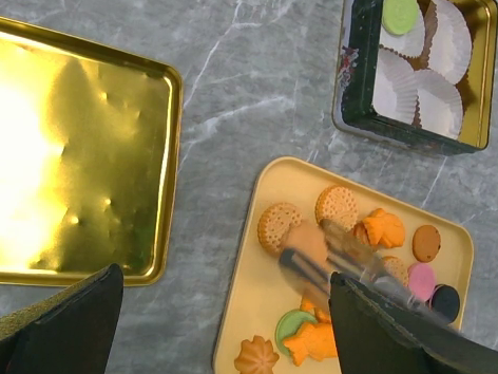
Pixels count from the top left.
For the fingertips to be even with the green cookie located at (292, 319), the arm must advance 10.0 centimetres.
Measured against the claw, the orange cookie located at (281, 217) lies right.
